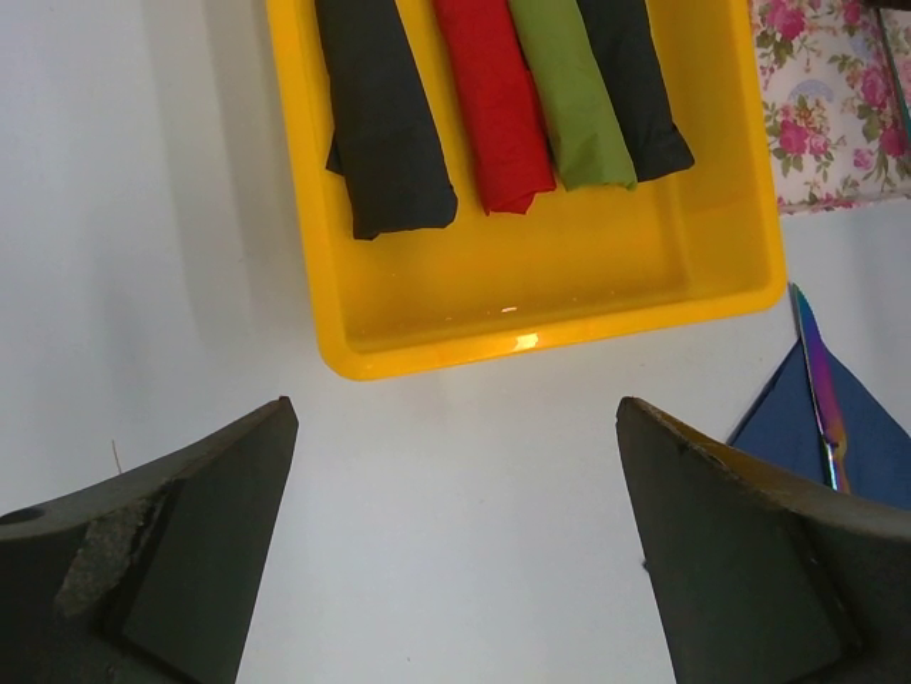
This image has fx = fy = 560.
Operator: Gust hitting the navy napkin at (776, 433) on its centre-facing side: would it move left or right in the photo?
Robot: right
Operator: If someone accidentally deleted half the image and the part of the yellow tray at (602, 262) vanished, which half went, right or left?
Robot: right
